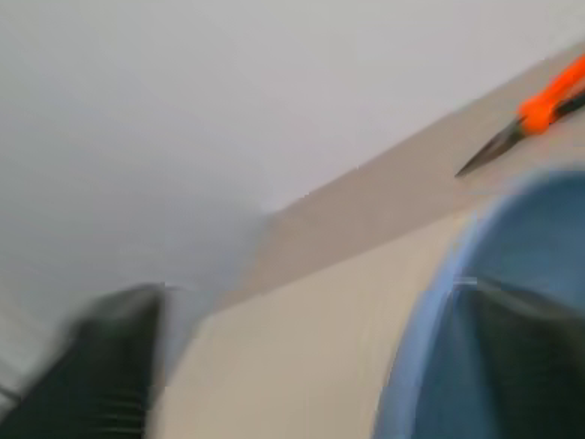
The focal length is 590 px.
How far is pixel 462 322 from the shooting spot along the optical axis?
99 mm

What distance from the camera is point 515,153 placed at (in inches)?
20.54

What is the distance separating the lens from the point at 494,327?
90 millimetres

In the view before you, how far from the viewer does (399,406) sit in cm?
9.2

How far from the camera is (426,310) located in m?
0.102

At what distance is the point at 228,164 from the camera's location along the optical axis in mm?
849

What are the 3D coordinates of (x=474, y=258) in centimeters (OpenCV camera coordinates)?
(3.5, 0.8, 11.5)

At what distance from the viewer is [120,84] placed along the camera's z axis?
813 millimetres

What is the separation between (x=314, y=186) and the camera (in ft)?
2.731

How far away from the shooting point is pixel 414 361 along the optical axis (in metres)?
0.097
